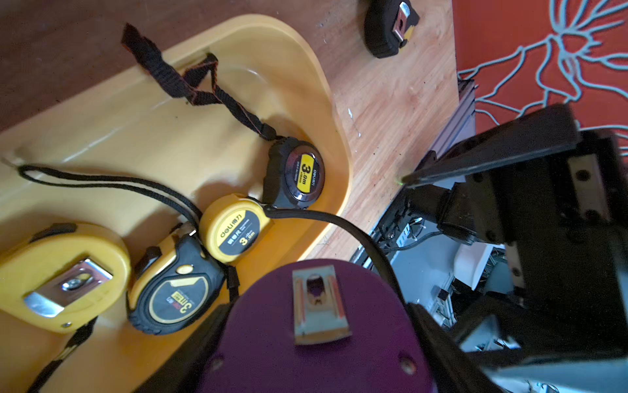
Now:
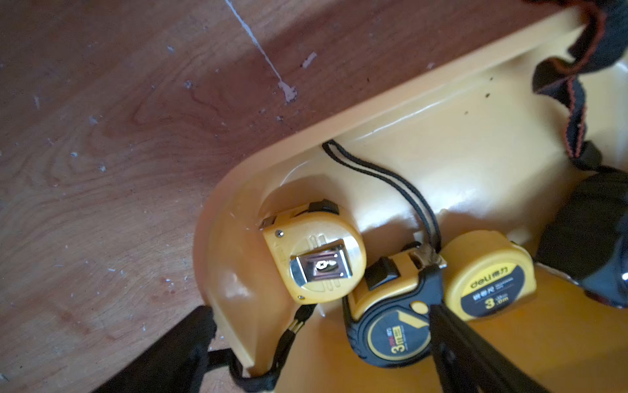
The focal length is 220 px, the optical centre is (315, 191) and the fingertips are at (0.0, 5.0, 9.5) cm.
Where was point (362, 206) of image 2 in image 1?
[113, 212]
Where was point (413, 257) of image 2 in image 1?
[175, 236]
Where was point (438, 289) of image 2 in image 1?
[195, 249]
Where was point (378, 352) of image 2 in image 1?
[169, 320]
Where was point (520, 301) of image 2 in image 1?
[263, 230]
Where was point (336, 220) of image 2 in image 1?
[71, 238]
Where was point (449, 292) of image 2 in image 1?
[208, 247]
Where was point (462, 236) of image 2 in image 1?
[211, 205]
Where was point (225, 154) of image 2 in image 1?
out of view
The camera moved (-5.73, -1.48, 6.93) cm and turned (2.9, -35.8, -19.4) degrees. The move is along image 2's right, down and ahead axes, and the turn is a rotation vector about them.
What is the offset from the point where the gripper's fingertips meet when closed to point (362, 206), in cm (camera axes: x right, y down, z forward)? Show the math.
In image 1: (113, 212)
Lens distortion: small
With the camera's turn undone = (113, 212) rotated by (-2.9, 35.8, 19.4) degrees = (289, 186)
Parallax in x = 289 - 362 = -73 px
Pixels from centre = 289 - 315 = -26 px
Depth = (focal length * move right - pixels from centre * move ahead) / parallax = (220 * (-5.73) - (-26) * 6.93) / (-73) = (-1260.6 - (-180.18)) / (-73) = -1080.42 / (-73) = 14.8 cm
Right of the camera = (x - centre x) * depth / focal length = (362 - 315) * 14.8 / 220 = 3.2 cm
Down from the camera = (y - centre y) * depth / focal length = (206 - 191) * 14.8 / 220 = 1.0 cm
Offset = (right, down, depth) - fingertips = (3.2, 1.0, 14.8) - (0.0, 5.0, 9.5) = (3.2, -4.0, 5.3) cm
Between the fingers? no
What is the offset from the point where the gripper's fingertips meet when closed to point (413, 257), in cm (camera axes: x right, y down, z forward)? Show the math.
In image 1: (175, 236)
Lens distortion: small
With the camera's turn undone = (175, 236) rotated by (-2.9, 35.8, 19.4) degrees = (318, 219)
Parallax in x = 318 - 413 = -95 px
Pixels from centre = 318 - 315 = 3 px
Depth = (focal length * move right - pixels from centre * move ahead) / parallax = (220 * (-5.73) - 3 * 6.93) / (-95) = (-1260.6 - 20.79) / (-95) = -1281.39 / (-95) = 13.5 cm
Right of the camera ≈ 6.0 cm
Down from the camera ≈ 3.8 cm
Offset = (right, down, depth) - fingertips = (6.0, 3.8, 13.5) - (0.0, 5.0, 9.5) = (6.0, -1.2, 4.0) cm
Between the fingers? no
